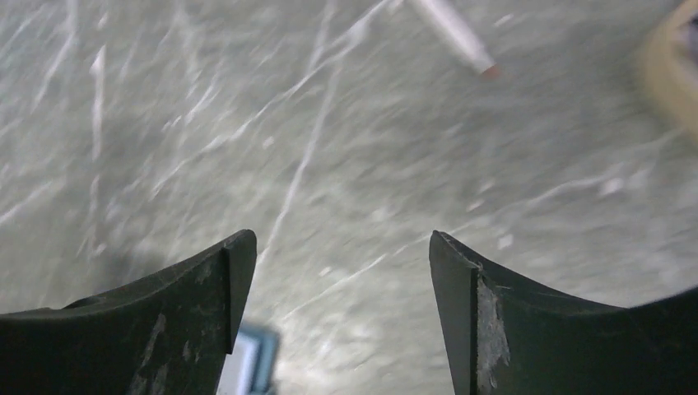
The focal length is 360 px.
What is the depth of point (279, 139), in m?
0.28
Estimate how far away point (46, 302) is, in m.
0.31
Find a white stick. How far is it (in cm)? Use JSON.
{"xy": [456, 33], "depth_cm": 24.7}
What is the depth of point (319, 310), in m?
0.27
